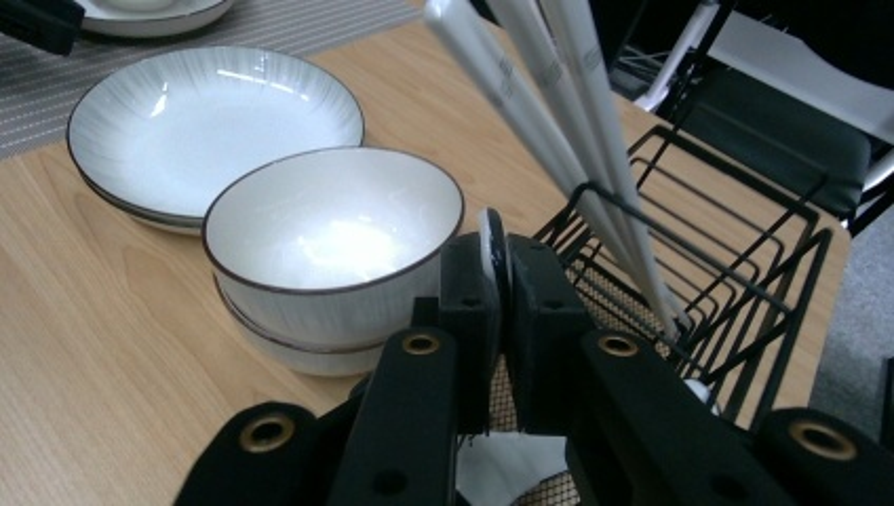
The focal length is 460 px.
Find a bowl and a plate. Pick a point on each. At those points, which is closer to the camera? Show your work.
Bowl: at (327, 228), depth ~ 25.0 cm
Plate: at (205, 110), depth ~ 34.5 cm
Compare the depths: 25.0 < 34.5
Closer to the camera: bowl
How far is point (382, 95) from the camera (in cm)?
42.5
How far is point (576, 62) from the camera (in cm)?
10.7
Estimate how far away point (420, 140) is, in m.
0.394
